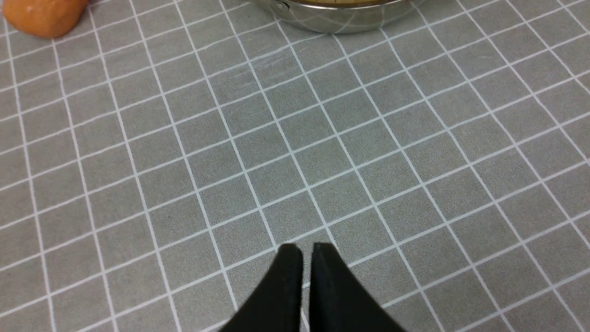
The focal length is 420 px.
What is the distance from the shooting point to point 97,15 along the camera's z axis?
0.477 metres

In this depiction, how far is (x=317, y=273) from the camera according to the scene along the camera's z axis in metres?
0.099

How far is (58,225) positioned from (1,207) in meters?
0.062

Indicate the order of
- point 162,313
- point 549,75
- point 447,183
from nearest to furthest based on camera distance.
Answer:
point 162,313, point 447,183, point 549,75

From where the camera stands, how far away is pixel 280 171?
1.251 ft

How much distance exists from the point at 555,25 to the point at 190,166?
0.401 metres

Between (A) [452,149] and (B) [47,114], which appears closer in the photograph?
(A) [452,149]

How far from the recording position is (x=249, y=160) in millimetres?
388

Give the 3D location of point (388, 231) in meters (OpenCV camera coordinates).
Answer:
(0.077, 0.051, 0.353)

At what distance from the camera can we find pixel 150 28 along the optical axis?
464mm

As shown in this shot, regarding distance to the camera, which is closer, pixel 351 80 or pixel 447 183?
pixel 447 183

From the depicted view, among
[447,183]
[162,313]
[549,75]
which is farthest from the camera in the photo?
[549,75]

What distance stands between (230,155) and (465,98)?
0.764ft

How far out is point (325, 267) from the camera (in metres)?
0.098

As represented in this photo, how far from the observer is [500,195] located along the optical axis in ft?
1.186

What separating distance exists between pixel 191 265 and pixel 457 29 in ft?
1.167

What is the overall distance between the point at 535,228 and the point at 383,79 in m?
0.192

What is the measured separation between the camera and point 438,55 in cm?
42.8

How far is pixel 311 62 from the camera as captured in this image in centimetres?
43.2

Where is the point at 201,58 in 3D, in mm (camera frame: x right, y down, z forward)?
(-102, -119, 442)

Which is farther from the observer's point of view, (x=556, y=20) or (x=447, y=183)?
(x=556, y=20)

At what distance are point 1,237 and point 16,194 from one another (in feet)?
0.135

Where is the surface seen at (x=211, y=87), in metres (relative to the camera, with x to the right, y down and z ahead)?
(-0.087, -0.085, 0.426)
